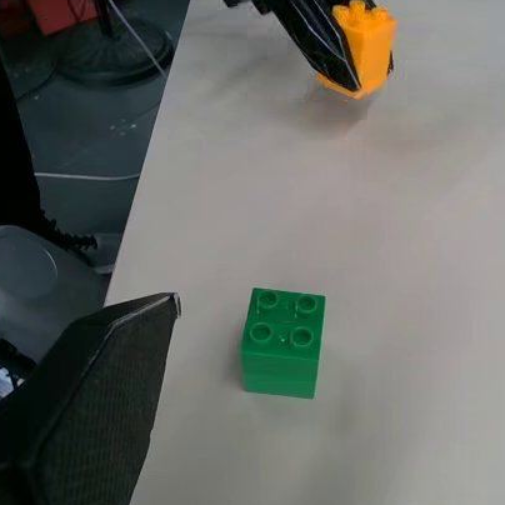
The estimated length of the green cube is 4.3 cm.
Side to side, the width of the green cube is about 2.9 cm.
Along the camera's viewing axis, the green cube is 18.5 cm out.
